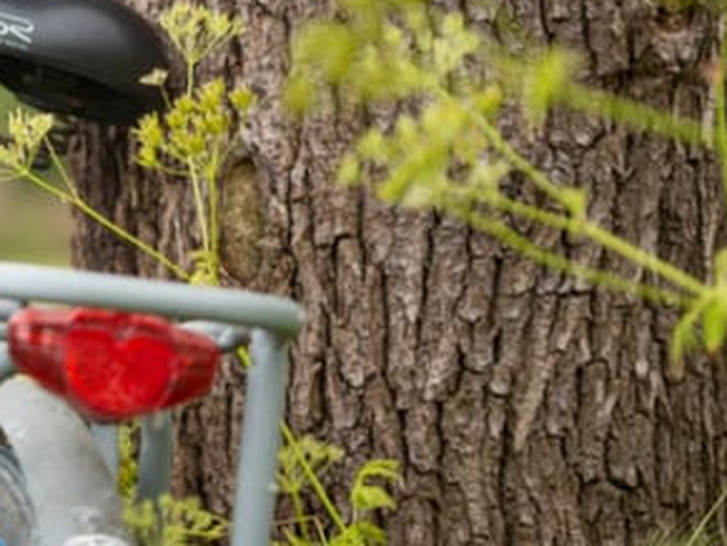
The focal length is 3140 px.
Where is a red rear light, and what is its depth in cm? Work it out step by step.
Position in the image: (111, 359)
Endpoints: (8, 341), (214, 374)
Size in the image = √((214 − 8)² + (374 − 341)²) = 209 px
Real size ≈ 7.7 cm
Distance from the camera = focal length × real size / size in the image = 3140 × 7.7 / 209 = 115.7 cm
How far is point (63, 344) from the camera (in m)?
1.16
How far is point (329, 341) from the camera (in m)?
1.42
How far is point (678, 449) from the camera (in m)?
1.40
